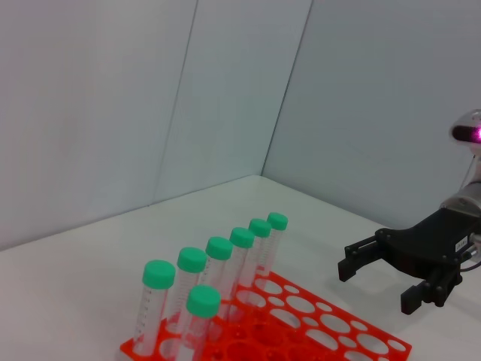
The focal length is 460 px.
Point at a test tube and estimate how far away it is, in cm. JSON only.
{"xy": [192, 259], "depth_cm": 32.2}
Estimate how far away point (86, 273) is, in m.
0.473
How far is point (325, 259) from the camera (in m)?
0.683
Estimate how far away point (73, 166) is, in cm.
52.8
